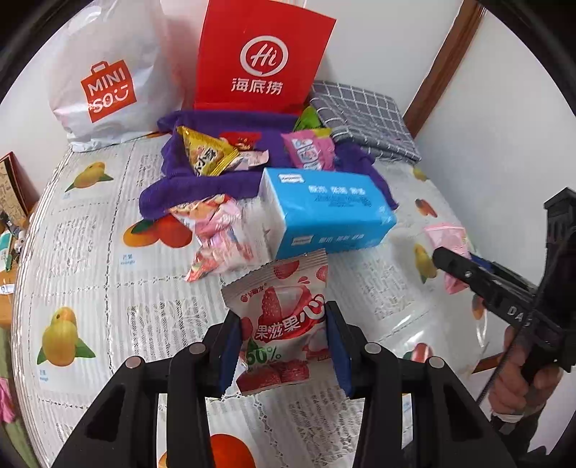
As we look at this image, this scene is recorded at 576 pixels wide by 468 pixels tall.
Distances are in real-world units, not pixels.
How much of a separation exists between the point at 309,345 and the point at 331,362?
0.058 feet

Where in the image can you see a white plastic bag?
(104, 79)

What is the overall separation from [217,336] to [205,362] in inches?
0.59

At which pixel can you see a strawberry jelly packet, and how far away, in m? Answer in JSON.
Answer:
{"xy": [279, 306], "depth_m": 0.114}

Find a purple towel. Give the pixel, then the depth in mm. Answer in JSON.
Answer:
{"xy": [216, 180], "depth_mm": 238}

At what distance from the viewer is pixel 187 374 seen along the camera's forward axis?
6.1 centimetres

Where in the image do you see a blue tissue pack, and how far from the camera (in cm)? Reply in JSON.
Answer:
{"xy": [328, 212], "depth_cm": 21.7}

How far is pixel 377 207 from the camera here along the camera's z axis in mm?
248

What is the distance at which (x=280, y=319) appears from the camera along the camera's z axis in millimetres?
111

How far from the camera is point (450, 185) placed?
0.562 m

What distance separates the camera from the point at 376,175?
0.349 meters

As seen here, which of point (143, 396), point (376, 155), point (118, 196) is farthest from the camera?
point (376, 155)

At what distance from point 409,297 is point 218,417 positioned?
264 mm

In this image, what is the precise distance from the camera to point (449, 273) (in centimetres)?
14.5

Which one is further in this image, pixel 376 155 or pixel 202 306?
pixel 376 155

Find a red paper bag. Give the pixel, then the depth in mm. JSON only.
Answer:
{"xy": [263, 61], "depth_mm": 284}

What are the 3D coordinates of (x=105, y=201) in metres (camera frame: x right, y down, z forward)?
(-0.237, -0.065, 0.217)

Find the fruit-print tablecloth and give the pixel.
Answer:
(90,252)

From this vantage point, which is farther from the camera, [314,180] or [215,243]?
[314,180]

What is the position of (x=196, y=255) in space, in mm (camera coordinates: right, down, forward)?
(-86, 5, 206)

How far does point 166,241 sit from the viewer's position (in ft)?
0.711

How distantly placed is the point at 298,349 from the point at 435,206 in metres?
0.508

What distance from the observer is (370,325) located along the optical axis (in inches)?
8.73
